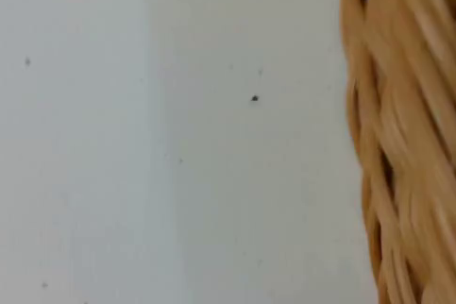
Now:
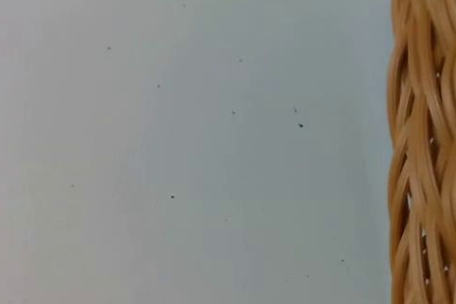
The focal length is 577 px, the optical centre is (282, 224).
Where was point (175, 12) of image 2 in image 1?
out of view
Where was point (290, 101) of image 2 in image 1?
out of view
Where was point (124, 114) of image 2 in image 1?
out of view
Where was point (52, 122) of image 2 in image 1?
out of view
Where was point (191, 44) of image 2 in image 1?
out of view
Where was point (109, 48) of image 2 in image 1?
out of view
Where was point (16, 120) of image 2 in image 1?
out of view
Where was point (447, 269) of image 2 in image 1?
moved
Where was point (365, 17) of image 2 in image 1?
out of view
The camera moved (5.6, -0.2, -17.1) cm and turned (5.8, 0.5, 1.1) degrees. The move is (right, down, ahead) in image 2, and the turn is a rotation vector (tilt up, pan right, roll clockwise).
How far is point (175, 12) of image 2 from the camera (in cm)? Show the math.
Same point in image 1: out of view, so can't triangulate
Depth by eye ≈ 35.6 cm
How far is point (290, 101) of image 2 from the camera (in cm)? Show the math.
Same point in image 1: out of view, so can't triangulate
Depth by eye ≈ 37.5 cm
